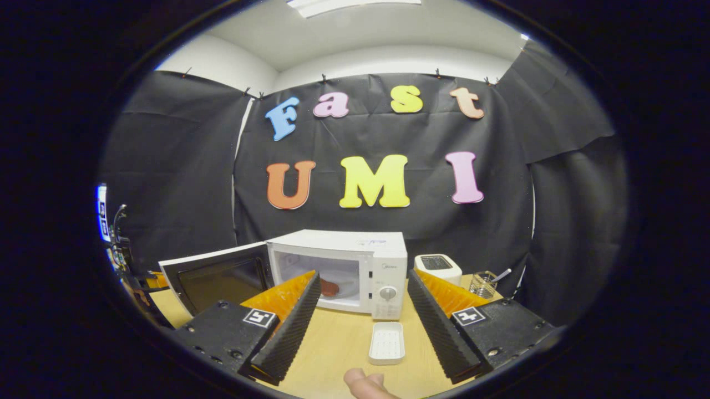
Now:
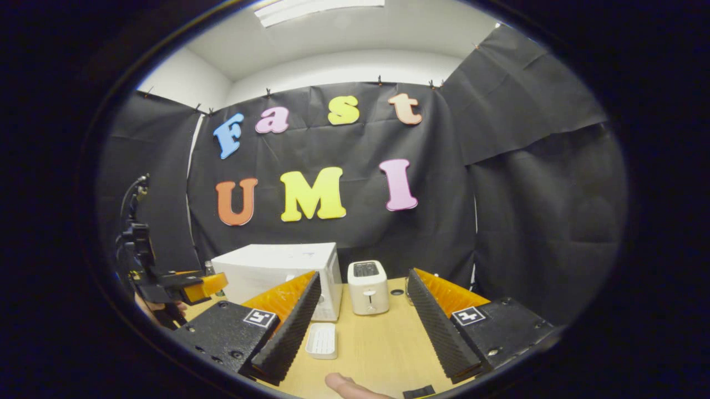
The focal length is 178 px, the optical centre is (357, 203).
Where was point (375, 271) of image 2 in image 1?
[443, 266]
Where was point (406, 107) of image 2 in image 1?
[467, 101]
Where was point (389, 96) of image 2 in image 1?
[450, 89]
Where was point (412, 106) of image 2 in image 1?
[474, 101]
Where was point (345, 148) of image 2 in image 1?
[409, 137]
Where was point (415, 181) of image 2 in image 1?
[480, 175]
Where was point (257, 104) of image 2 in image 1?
[312, 89]
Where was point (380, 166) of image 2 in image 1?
[446, 157]
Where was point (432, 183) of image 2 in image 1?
[496, 178]
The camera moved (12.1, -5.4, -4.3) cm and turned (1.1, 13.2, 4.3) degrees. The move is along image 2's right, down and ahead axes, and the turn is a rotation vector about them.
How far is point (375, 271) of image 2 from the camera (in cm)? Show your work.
Same point in image 1: (443, 266)
Lens distortion: too large to triangulate
Depth by eye ≈ 56.3 cm
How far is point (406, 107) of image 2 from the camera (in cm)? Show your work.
Same point in image 1: (467, 101)
Lens distortion: too large to triangulate
Depth by eye ≈ 97.8 cm
